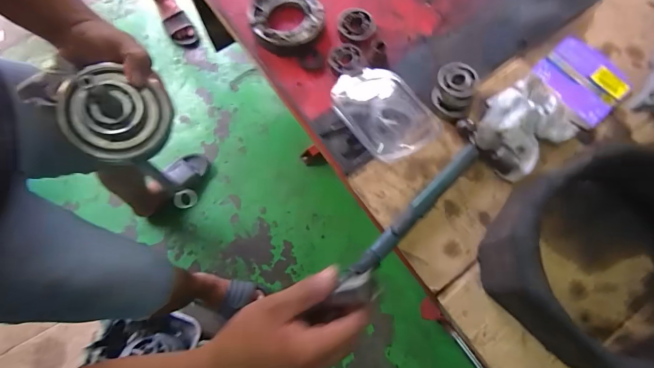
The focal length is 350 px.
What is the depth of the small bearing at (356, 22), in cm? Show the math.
Edge pixels: (337, 26), (376, 26)
Physical span ≈ 6.5 cm
Span in the image = 376 - 337 = 39 px
Depth = focal length × physical span / span in the image = 350 × 6.5 / 39 = 58.3 cm
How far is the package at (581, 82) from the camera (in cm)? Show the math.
Edge pixels: (555, 47), (611, 110)
Physical span ≈ 13.1 cm
Span in the image = √((611 - 555)² + (110 - 47)²) = 84 px
Depth = focal length × physical span / span in the image = 350 × 13.1 / 84 = 54.6 cm
